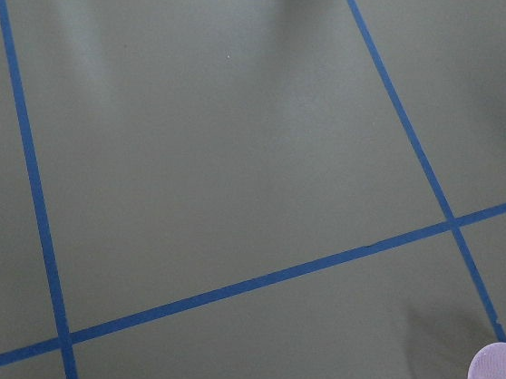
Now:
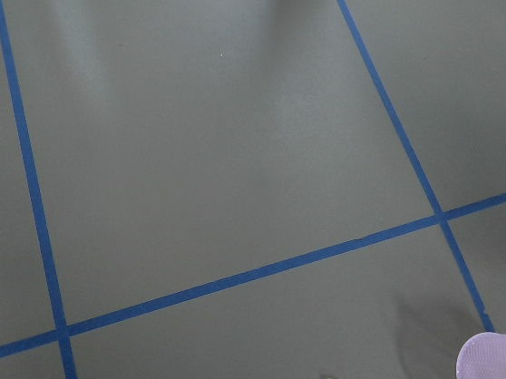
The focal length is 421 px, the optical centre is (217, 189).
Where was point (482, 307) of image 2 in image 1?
[495, 317]
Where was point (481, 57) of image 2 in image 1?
[495, 59]
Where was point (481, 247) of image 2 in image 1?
[493, 255]
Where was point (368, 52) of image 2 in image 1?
[379, 53]
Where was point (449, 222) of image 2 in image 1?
[461, 229]
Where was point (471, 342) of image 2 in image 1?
[484, 352]
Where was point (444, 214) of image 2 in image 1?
[457, 220]
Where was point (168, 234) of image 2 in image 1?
[173, 240]
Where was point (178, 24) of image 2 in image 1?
[184, 24]
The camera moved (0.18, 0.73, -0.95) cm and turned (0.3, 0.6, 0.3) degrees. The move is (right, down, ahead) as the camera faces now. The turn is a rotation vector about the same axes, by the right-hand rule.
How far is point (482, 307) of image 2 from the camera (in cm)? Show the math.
In image 1: (495, 317)
Lens distortion: small
With the camera's turn undone = (495, 317) rotated by (-0.3, -0.6, -0.3) degrees = (490, 317)
Shift in y = 317 − 307 = 10 px
Pixels from centre = 317 − 189 = 128 px
Depth = (focal length × move down − pixels from centre × move ahead) ÷ shift = (421 × 0.73 − 128 × (-0.95)) ÷ 10 = (307.33 − (-121.6)) ÷ 10 = 428.93 ÷ 10 = 42.9 cm
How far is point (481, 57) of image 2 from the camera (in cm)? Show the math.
In image 1: (495, 59)
Lens distortion: small
With the camera's turn undone = (495, 59) rotated by (-0.3, -0.6, -0.3) degrees = (488, 61)
Shift in x = 488 − 481 = 7 px, too small to triangulate
Depth ≈ 52.4 cm
